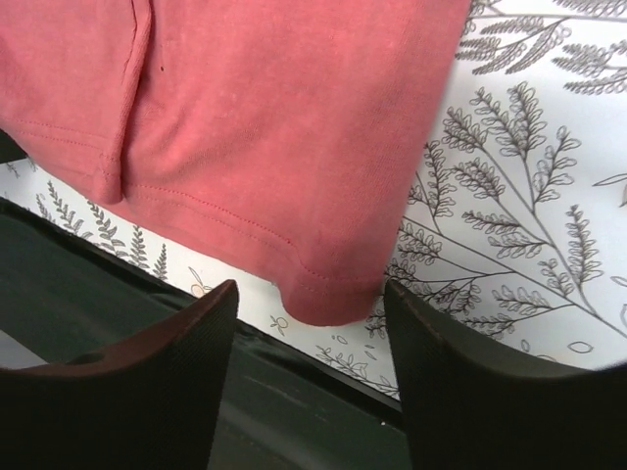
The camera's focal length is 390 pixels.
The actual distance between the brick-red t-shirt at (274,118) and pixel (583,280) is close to 0.12 m.
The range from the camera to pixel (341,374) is 0.18 m.
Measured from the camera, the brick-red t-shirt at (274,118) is 0.15 m away.
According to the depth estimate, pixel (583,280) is 0.12 m from the camera.
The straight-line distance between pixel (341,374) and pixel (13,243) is 0.26 m.
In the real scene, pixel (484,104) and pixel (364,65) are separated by 0.04 m, point to point.
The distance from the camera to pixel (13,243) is 0.28 m.
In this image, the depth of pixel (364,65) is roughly 0.11 m.
